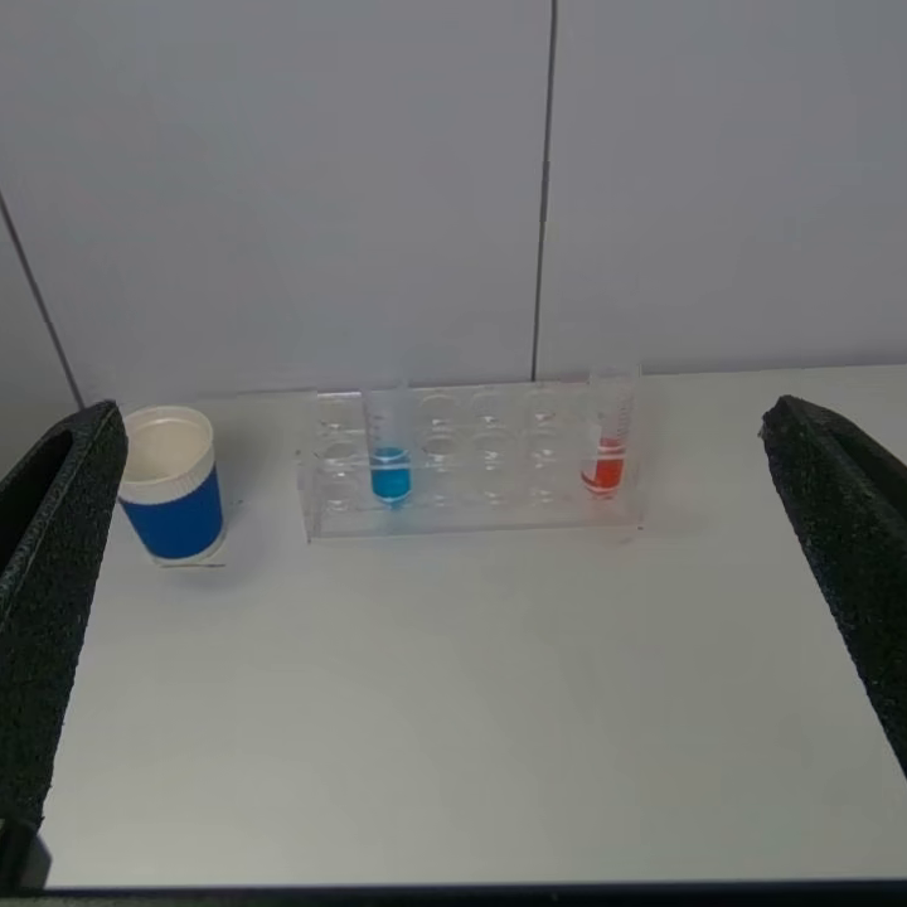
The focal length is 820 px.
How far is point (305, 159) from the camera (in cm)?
58.5
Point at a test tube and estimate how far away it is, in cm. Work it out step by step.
Position in the image: (383, 398)
Endpoints: (385, 388), (396, 504)
Span in the image = √((396 - 385)² + (504 - 388)²) = 117 px
True span ≈ 8.4 cm
Distance = focal length · true span / span in the image = 820 · 8.4 / 117 = 58.9 cm
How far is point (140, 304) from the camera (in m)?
0.676
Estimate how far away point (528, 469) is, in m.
0.612
